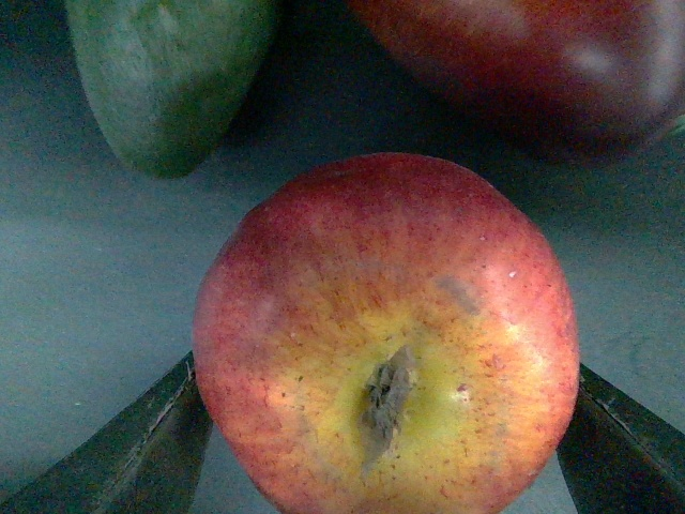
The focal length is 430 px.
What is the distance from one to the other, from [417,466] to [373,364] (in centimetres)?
1.7

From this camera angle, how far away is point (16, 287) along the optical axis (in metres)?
0.168

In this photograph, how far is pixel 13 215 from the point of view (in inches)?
6.47

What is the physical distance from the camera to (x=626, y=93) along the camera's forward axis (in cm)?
9.6

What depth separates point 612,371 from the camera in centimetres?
14.5

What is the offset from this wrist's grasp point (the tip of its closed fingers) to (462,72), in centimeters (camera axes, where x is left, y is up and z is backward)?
(-2.2, 6.9, -0.4)

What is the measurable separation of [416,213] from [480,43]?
0.060 metres

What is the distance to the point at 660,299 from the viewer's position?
14.1 cm

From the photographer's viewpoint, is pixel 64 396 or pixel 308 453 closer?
pixel 308 453

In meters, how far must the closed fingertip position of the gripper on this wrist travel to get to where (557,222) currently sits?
0.085

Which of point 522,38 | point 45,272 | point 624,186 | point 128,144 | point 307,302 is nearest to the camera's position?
point 307,302

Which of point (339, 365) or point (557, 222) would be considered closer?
point (339, 365)

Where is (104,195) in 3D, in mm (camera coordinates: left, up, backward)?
(90, 25, -159)

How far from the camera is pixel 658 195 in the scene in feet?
0.454

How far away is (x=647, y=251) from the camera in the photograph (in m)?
0.140

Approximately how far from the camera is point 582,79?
9.5 cm

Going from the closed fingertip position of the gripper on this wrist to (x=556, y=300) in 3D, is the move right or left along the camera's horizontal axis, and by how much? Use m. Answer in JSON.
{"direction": "right", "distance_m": 0.025}

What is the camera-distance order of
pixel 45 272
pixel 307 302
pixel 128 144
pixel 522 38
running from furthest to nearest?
pixel 45 272 → pixel 128 144 → pixel 522 38 → pixel 307 302

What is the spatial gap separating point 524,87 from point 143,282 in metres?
0.142

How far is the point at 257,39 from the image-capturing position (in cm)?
11.9

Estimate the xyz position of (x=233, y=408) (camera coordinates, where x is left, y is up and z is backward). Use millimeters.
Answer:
(17, -23, -65)

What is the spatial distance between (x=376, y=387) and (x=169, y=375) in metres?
0.044

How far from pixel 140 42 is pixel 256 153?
5.2 cm

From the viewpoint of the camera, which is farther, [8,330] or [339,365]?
[8,330]

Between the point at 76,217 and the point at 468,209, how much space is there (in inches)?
6.12

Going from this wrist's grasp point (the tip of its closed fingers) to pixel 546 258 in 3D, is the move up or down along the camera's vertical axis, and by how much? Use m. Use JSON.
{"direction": "up", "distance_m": 0.023}

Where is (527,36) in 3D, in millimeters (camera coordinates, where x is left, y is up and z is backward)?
(-40, 49, -92)
